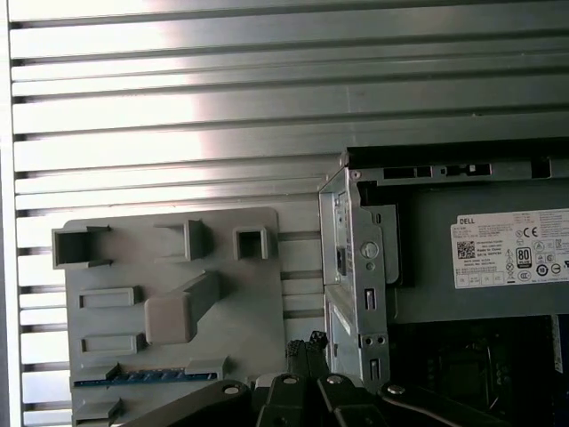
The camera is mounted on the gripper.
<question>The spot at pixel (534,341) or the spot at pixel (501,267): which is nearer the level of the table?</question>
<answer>the spot at pixel (534,341)</answer>
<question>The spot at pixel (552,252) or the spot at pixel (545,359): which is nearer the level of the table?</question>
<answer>the spot at pixel (545,359)</answer>
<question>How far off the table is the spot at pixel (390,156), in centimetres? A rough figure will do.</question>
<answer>around 17 centimetres</answer>
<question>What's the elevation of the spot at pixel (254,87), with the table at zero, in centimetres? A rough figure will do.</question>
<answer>around 0 centimetres</answer>
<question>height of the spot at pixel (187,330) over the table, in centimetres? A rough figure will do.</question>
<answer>around 14 centimetres</answer>
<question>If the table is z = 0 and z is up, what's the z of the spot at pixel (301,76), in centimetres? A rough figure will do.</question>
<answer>around 0 centimetres</answer>
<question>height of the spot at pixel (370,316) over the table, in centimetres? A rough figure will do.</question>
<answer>around 17 centimetres</answer>
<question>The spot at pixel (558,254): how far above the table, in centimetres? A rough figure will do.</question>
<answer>around 15 centimetres</answer>
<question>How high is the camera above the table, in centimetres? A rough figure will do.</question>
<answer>around 36 centimetres</answer>
